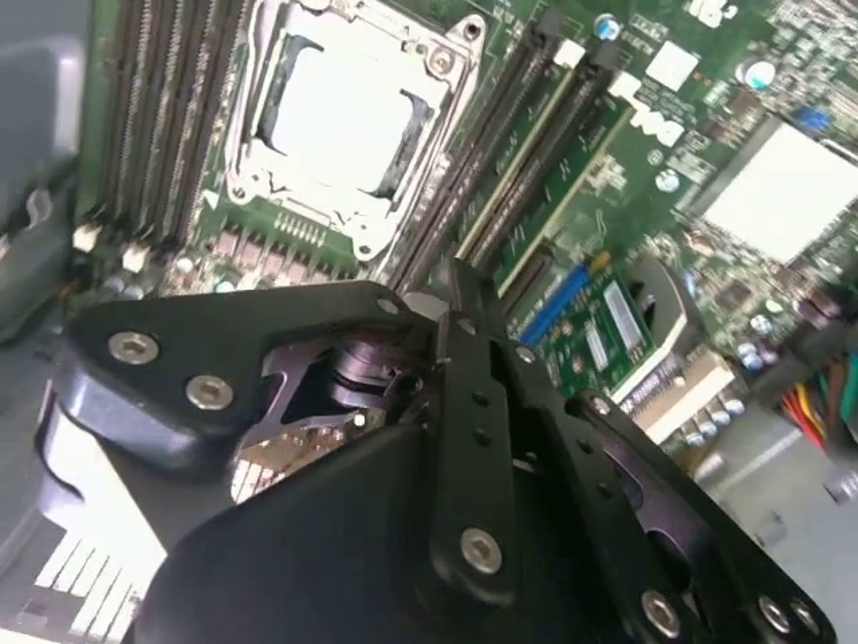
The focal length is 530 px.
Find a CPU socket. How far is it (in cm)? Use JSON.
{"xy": [355, 94], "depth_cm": 18.5}
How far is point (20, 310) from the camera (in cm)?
21.6
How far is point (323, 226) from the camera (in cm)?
22.2
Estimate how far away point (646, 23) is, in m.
0.17
